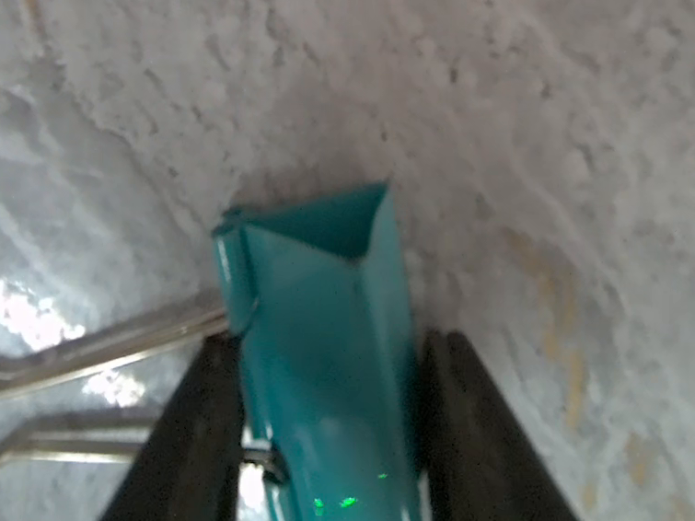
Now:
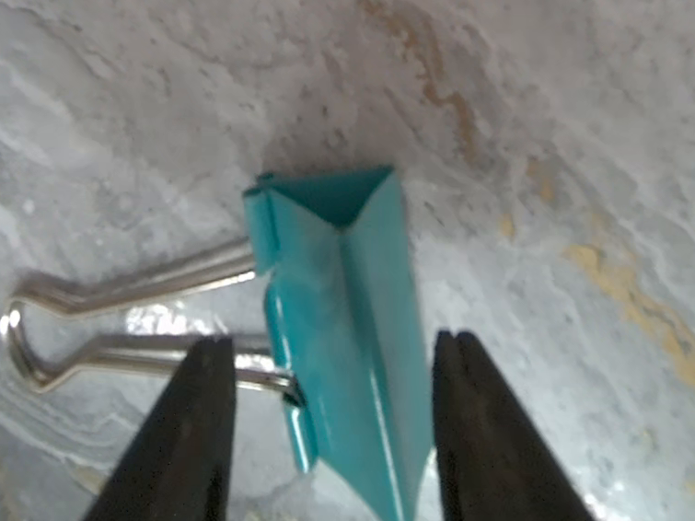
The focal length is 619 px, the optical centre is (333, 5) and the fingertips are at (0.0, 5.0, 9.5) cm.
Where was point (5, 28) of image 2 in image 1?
[83, 149]
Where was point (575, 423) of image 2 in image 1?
out of view
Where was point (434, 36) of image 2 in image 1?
[572, 287]
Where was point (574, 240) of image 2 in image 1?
out of view
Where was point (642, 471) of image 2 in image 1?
out of view
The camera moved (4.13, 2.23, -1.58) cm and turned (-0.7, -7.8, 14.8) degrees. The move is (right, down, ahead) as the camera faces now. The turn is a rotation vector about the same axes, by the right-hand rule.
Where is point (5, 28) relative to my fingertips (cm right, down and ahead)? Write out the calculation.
Match in image 1: (83, 149)
Lens distortion: small
With the camera's turn undone = (83, 149) rotated by (0.7, 7.8, -14.8) degrees = (218, 182)
Parallax in x = 218 − 5 = 213 px
Pixels from centre = 218 − 333 = -115 px
Depth = (focal length × move right − pixels from centre × move ahead) ÷ parallax = (619 × 4.13 − (-115) × (-1.58)) ÷ 213 = (2556.47 − 181.7) ÷ 213 = 2374.77 ÷ 213 = 11.1 cm
Right of the camera = (x − centre x) × depth ÷ focal length = (5 − 333) × 11.1 ÷ 619 = -5.9 cm
Down from the camera = (y − centre y) × depth ÷ focal length = (28 − 5) × 11.1 ÷ 619 = 0.4 cm
From the fingertips = (right, down, depth) − fingertips = (-5.9, 0.4, 11.1) − (0.0, 5.0, 9.5) = (-5.9, -4.6, 1.6) cm
Between the fingers? no
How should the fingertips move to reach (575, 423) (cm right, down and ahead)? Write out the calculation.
Match in image 1: out of view, so can't triangulate
Estimated depth ≈ 11.4 cm
Right of the camera ≈ 4.5 cm
Down from the camera ≈ 7.2 cm
From the fingertips = (right, down, depth) − fingertips = (4.5, 7.2, 11.4) − (0.0, 5.0, 9.5) = (4.5, 2.2, 1.9) cm
Between the fingers? no
